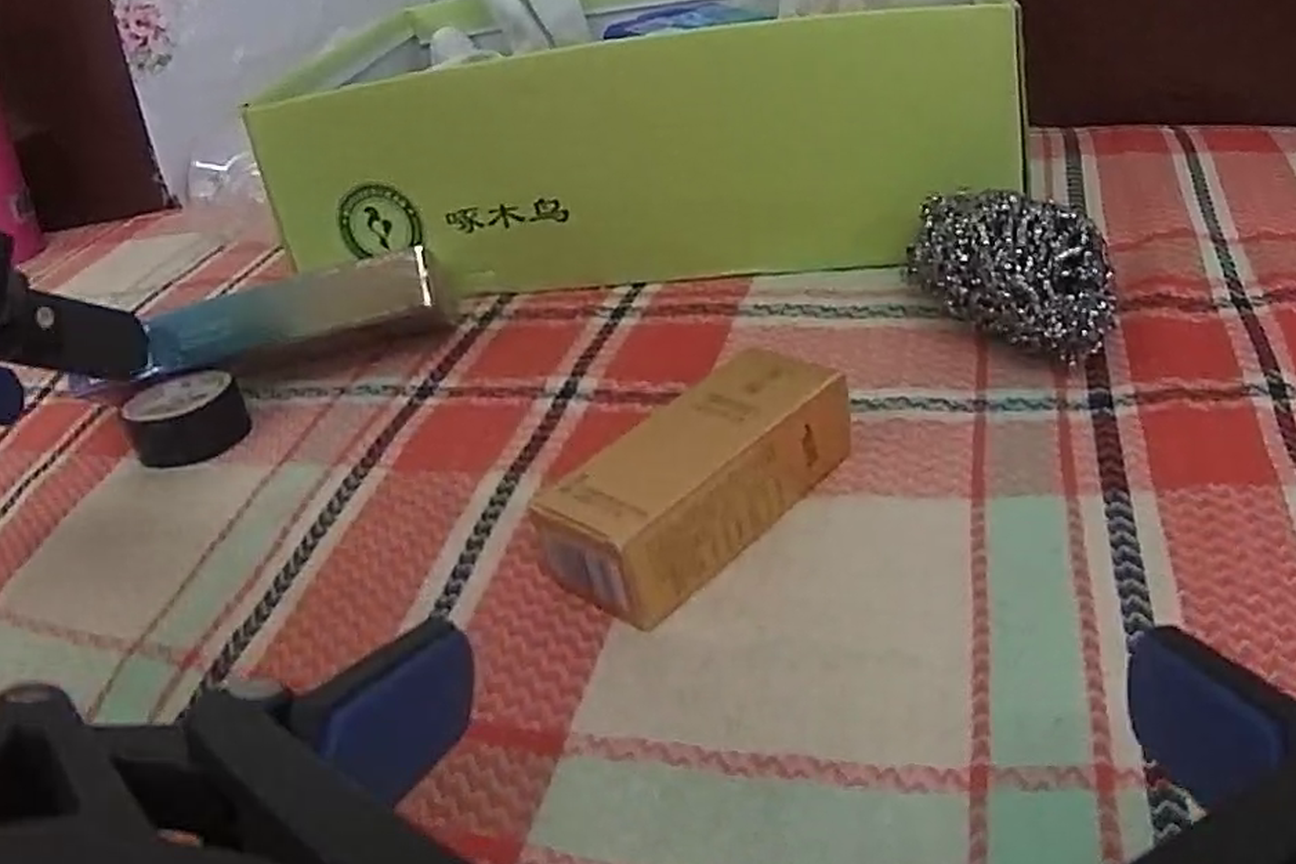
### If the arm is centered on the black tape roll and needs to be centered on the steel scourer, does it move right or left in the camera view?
right

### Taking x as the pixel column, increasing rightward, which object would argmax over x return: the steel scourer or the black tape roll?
the steel scourer

